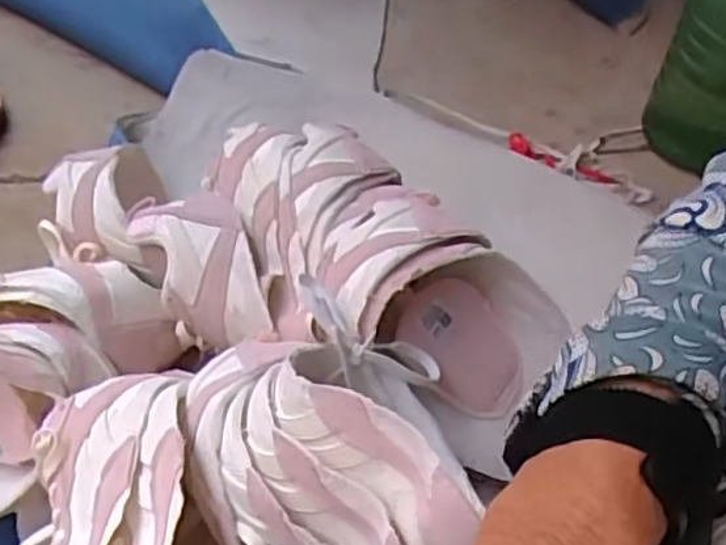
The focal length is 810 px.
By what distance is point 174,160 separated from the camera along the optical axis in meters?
1.120

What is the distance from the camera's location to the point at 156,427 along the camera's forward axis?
489 mm

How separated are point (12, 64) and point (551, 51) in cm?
82.2

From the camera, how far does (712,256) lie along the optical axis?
0.907ft

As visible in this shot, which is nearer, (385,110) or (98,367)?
(98,367)

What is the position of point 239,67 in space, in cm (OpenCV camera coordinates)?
(-17.5, -29.8, 127.1)

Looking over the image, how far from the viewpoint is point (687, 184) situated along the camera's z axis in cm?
113.7

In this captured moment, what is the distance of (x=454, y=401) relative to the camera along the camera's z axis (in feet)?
2.034

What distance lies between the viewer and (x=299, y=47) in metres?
1.320

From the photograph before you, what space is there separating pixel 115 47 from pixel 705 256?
122.7 cm

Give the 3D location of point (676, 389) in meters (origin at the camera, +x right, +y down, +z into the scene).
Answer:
(0.098, 0.037, 0.241)

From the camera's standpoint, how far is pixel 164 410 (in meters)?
0.500

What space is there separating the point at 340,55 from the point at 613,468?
1.117m

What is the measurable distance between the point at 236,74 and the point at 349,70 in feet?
0.538

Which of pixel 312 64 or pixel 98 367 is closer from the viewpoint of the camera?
pixel 98 367

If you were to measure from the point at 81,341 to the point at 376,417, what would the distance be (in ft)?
0.999

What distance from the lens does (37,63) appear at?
1324 millimetres

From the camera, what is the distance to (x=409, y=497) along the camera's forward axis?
41.1 centimetres

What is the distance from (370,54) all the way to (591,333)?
42.37 inches

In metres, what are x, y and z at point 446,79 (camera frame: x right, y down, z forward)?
(0.134, -0.292, 1.275)
